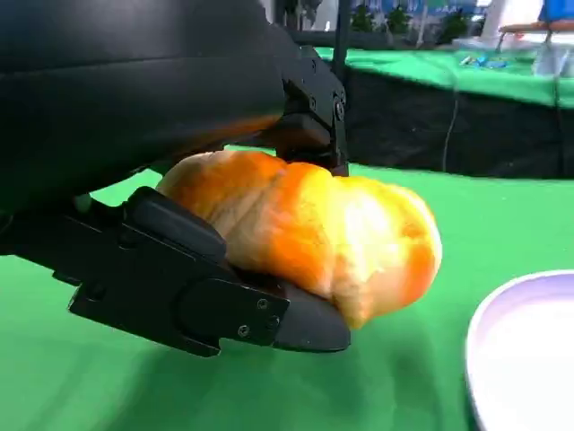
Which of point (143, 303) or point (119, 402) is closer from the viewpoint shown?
point (143, 303)

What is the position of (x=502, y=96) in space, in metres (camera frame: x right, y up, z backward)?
(0.412, 0.236, -0.683)

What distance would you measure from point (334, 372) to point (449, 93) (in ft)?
2.200

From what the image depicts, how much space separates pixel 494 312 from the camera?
7.15 inches

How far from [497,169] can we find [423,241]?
29.63 inches

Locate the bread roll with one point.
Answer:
[305, 229]

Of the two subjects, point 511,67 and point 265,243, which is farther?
point 511,67

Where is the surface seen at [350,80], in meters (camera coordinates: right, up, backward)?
(0.116, 0.272, -0.699)

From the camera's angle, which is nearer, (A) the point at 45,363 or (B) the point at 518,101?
(A) the point at 45,363

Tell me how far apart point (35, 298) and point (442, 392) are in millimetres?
239

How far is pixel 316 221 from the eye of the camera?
0.111 m

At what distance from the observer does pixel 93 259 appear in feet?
0.247

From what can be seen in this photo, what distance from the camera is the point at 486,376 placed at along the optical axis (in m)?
0.156

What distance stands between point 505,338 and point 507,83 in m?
0.668

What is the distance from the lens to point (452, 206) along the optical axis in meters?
0.372

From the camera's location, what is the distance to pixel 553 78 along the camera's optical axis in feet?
2.178

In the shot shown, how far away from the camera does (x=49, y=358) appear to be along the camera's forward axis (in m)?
0.177

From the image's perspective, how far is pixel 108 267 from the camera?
7.7 centimetres
